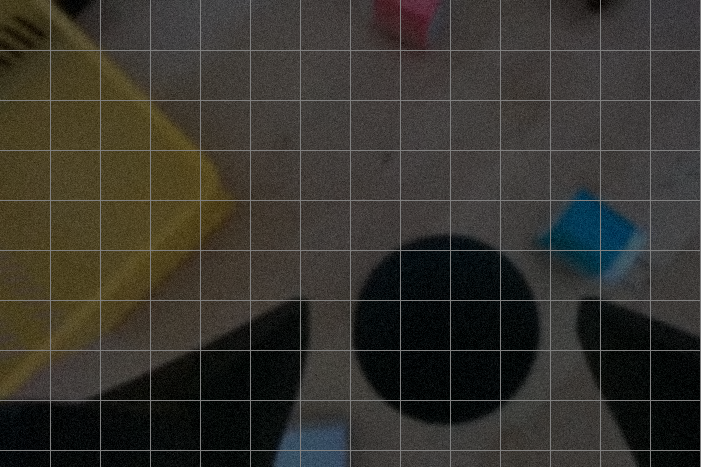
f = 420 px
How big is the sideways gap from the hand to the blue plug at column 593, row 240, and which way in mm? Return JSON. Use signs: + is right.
{"right_mm": 69}
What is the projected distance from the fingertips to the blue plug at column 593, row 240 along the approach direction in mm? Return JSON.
{"estimate_mm": 68}
